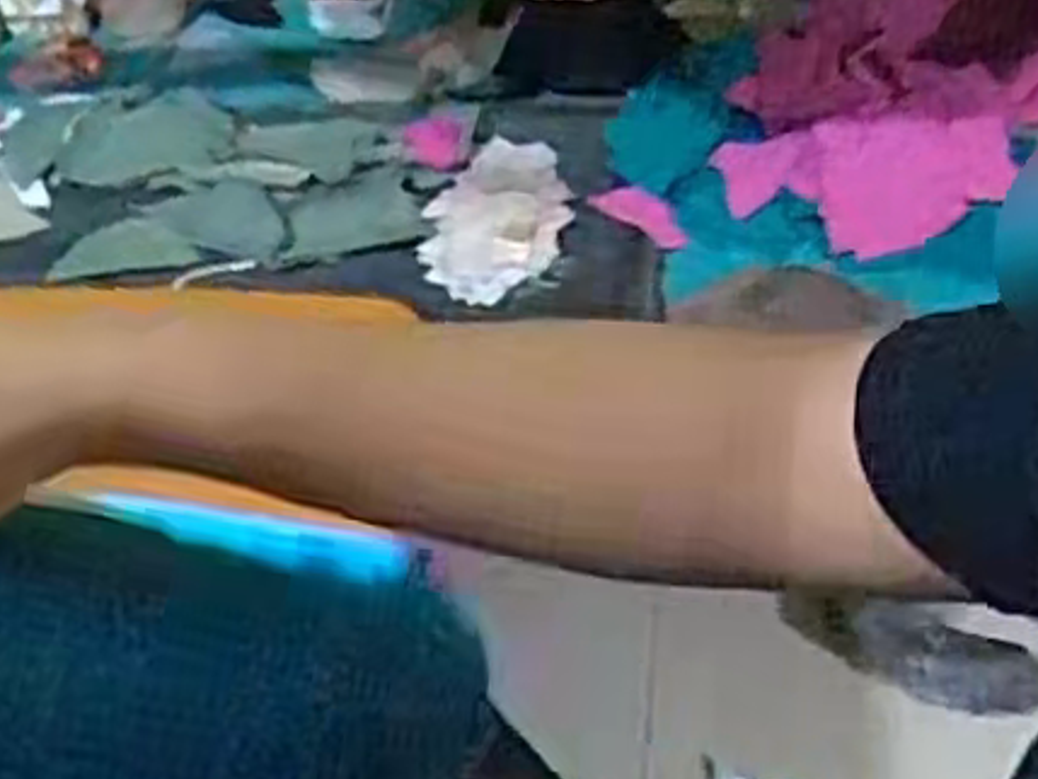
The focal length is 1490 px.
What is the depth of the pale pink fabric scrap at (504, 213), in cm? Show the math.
Endpoints: (495, 137), (495, 307)
Actual span ~ 12.0 cm
Apparent span = 307 - 137 = 170 px
Depth = focal length * actual span / apparent span = 1490 * 12.0 / 170 = 105.2 cm
